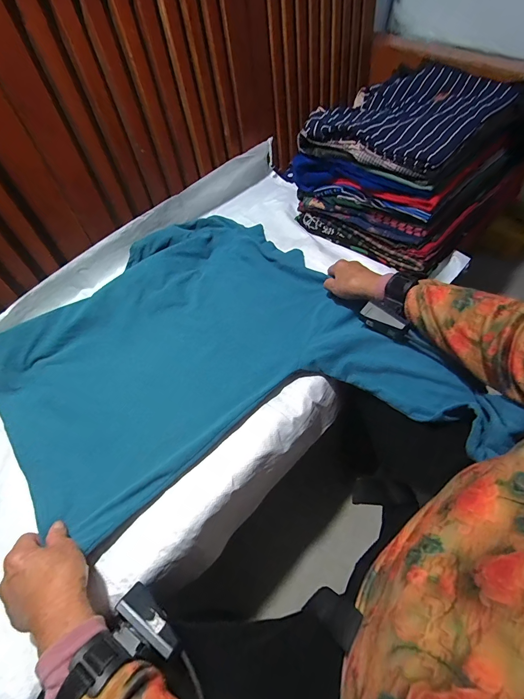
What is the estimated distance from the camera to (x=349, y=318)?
55.3cm

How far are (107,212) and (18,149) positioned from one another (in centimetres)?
15.9

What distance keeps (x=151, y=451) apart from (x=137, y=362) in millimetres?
172

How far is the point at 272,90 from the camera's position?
76.3cm

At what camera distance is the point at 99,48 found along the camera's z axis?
49.8cm

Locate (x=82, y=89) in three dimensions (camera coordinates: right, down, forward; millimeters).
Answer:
(-284, -411, 505)

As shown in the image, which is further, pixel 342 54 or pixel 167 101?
pixel 342 54

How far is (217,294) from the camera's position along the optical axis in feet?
2.128

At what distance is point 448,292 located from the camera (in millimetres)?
430

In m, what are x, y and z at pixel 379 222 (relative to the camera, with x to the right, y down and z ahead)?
(0.232, -0.252, 0.654)

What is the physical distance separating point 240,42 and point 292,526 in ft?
3.608

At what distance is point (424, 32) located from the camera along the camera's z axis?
1.166 meters

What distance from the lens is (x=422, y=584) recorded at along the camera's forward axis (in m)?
0.219

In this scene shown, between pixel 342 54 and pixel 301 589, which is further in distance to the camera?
pixel 342 54

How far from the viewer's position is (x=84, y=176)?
0.559 meters

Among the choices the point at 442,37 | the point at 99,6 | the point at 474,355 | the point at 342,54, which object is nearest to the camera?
the point at 474,355

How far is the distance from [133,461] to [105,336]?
0.777 ft

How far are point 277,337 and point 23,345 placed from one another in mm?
428

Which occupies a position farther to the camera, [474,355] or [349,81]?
[349,81]

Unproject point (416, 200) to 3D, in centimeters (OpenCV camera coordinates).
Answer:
(27.1, -26.1, 57.8)

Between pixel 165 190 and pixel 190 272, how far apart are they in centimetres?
19.0

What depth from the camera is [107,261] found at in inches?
25.51

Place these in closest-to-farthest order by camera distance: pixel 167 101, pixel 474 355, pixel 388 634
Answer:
pixel 388 634
pixel 474 355
pixel 167 101
